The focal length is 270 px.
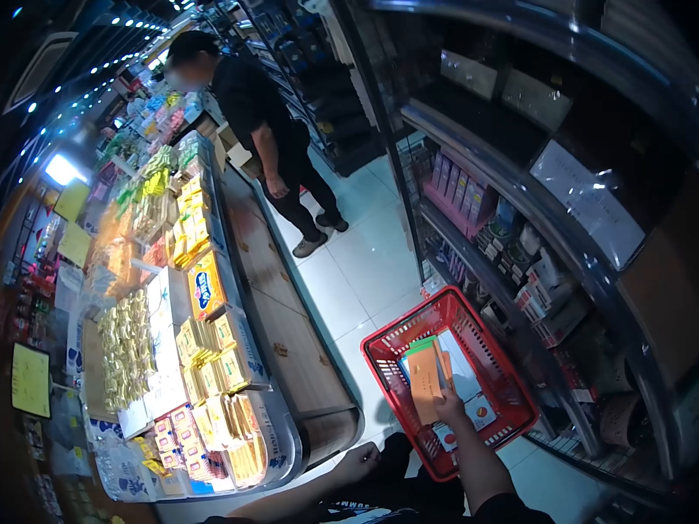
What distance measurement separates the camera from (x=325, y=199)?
159.2cm

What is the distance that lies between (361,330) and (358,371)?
232 mm

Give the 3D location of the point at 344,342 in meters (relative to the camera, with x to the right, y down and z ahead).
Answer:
(-0.026, 0.447, 1.451)

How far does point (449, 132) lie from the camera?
383 mm

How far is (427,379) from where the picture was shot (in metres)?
0.712

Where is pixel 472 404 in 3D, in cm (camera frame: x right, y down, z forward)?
(37.7, 42.8, 67.0)

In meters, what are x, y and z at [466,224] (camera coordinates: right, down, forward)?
(0.289, -0.093, 0.618)

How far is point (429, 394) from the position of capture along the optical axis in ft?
2.183

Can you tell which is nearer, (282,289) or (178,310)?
(178,310)

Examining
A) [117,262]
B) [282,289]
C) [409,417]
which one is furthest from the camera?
[282,289]

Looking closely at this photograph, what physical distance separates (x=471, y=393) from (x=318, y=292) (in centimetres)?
113.8

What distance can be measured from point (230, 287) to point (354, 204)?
115.0 cm

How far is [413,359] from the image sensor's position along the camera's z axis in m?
0.798

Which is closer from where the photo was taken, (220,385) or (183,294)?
(220,385)

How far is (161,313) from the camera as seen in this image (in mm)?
789

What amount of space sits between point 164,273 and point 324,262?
3.409 feet

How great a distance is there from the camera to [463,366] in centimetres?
78.2

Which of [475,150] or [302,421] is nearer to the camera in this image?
[475,150]

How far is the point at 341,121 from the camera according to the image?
5.538ft

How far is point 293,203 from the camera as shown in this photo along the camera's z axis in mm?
1403

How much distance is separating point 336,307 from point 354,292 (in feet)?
0.474

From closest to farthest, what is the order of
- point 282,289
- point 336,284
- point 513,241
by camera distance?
1. point 513,241
2. point 282,289
3. point 336,284

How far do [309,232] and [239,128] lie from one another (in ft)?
2.660
